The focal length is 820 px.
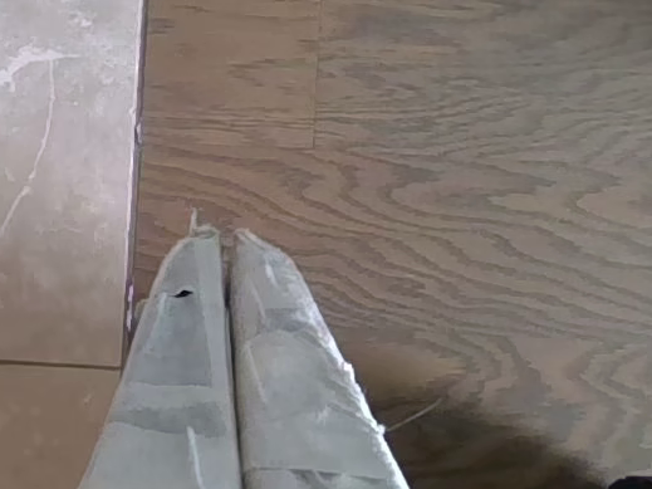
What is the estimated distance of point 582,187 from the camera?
64.4cm

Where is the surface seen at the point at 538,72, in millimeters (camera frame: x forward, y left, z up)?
(642, -151, 124)

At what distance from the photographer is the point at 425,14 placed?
2.065 feet

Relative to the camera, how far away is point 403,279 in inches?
24.31

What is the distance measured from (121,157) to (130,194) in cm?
2.8

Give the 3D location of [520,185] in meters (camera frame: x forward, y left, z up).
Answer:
(0.636, -0.139, 0.041)

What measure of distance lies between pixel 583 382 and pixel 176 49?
38.7 centimetres

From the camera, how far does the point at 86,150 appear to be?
57.7 cm

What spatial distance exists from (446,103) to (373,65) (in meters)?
0.06

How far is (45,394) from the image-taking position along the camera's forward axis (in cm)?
55.8

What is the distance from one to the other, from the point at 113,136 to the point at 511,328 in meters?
0.33

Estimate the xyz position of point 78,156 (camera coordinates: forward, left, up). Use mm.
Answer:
(576, 179, 65)

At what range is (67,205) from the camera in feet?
1.87

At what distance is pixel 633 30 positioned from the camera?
25.82 inches

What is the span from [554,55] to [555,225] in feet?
0.41

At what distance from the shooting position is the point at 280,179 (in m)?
0.60

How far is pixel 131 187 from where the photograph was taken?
22.95 inches

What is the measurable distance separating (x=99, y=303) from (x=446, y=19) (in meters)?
0.33
